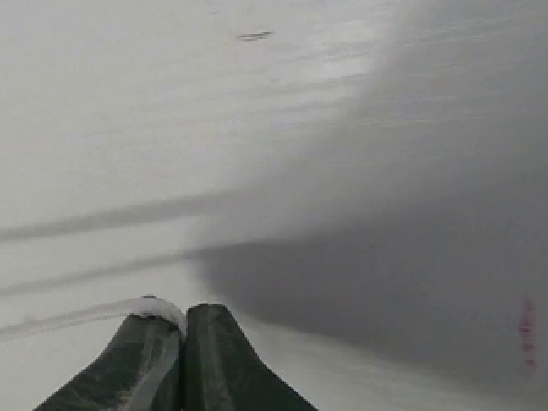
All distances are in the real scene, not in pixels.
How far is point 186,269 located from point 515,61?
0.083 metres

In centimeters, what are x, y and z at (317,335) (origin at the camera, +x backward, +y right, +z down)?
(-15.1, 0.8, 2.7)

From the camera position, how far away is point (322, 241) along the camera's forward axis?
137 mm

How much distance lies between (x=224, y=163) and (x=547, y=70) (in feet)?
0.194

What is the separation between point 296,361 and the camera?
15.8 centimetres

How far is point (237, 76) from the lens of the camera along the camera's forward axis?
0.416 feet

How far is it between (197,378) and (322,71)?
5.2cm

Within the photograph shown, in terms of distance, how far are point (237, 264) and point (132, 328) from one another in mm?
34

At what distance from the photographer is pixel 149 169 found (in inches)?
5.86

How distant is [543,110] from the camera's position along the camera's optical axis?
0.106m

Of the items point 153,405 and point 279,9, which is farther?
point 279,9

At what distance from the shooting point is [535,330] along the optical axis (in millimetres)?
125

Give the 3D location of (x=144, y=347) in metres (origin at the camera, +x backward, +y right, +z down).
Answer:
(-0.111, -0.020, 0.022)

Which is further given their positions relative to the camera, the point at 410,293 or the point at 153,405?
the point at 410,293

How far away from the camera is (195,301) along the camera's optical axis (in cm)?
16.4

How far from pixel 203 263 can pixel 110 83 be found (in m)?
0.042

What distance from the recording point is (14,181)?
0.173m

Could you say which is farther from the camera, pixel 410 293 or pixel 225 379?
pixel 410 293

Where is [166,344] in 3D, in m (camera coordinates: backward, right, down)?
(-0.116, -0.017, 0.022)

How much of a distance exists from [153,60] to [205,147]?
1.9cm

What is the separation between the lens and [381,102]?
11.7cm

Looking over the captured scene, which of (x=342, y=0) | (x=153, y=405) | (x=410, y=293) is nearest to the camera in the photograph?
(x=153, y=405)

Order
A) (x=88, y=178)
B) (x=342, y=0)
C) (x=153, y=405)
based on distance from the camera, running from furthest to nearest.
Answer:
(x=88, y=178) > (x=342, y=0) > (x=153, y=405)
